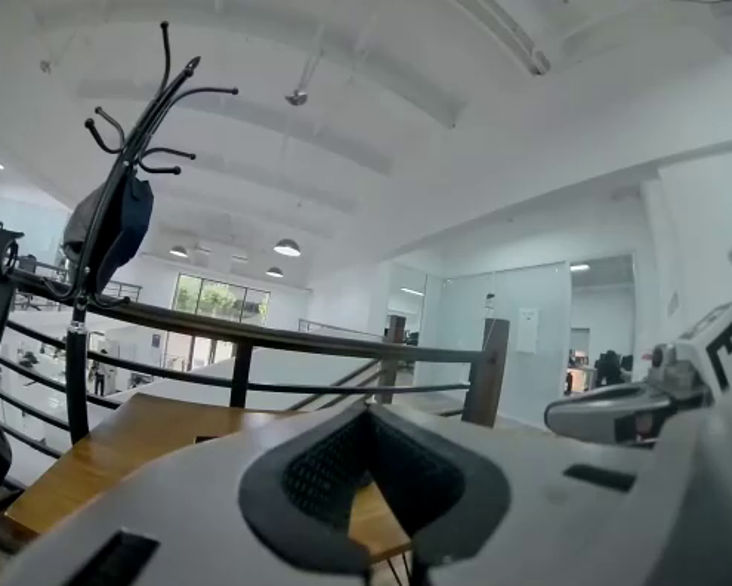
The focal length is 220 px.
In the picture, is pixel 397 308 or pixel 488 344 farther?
pixel 397 308

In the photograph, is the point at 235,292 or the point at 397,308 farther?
the point at 235,292

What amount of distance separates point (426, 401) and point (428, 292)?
6.947ft

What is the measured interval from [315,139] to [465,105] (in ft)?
7.069

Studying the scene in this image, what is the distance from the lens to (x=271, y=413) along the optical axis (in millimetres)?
705

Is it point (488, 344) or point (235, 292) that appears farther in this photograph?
point (235, 292)

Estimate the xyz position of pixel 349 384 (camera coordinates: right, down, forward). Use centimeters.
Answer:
(-18.2, 103.7, 242.8)

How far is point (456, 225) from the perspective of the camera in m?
2.092

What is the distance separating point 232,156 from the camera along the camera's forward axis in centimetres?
327.2

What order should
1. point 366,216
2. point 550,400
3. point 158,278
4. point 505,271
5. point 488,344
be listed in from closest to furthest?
point 488,344, point 550,400, point 505,271, point 366,216, point 158,278

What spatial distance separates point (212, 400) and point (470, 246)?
4.560 metres

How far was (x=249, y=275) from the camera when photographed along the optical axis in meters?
5.496

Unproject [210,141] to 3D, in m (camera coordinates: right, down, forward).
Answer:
(-2.620, -2.594, 2.898)

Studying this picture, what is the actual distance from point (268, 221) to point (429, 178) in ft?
12.440

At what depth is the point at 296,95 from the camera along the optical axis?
61.37 inches

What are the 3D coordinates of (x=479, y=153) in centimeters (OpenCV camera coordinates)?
(115.4, -141.5, 191.5)

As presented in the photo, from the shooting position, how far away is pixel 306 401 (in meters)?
2.192

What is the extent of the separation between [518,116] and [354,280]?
3570mm

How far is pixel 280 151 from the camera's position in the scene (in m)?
3.230

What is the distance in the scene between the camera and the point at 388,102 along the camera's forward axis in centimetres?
228.0

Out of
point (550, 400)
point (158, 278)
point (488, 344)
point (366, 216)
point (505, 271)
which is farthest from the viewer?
point (158, 278)

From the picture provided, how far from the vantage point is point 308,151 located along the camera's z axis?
10.557 feet

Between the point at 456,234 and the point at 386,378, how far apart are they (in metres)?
1.873
